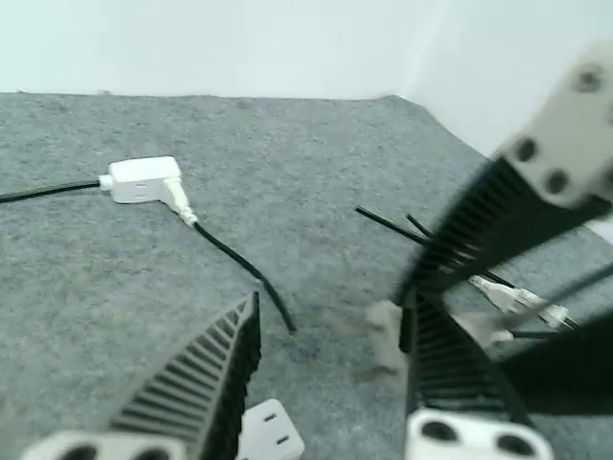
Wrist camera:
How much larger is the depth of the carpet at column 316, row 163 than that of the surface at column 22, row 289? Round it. 0.16 m.
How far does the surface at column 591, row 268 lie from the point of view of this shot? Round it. 0.38 m.
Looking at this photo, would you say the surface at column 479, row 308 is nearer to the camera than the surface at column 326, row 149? Yes.
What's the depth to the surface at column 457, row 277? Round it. 0.15 m.
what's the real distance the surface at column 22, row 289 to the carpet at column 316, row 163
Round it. 0.23 m.
